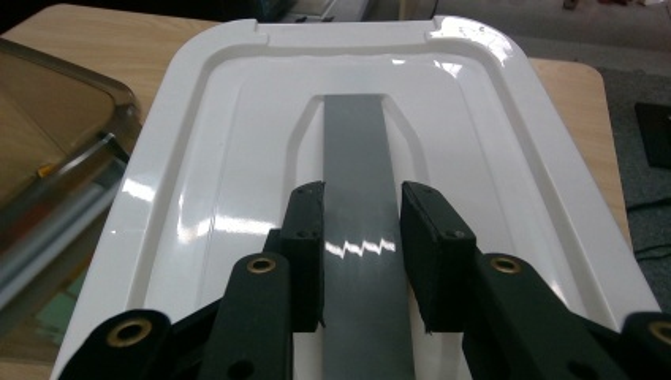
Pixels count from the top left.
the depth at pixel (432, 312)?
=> Approx. 7.8 cm.
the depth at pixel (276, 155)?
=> Approx. 13.7 cm.
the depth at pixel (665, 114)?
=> Approx. 112.0 cm.
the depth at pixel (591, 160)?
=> Approx. 28.6 cm.
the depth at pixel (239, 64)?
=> Approx. 17.2 cm.
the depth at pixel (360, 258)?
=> Approx. 9.7 cm.
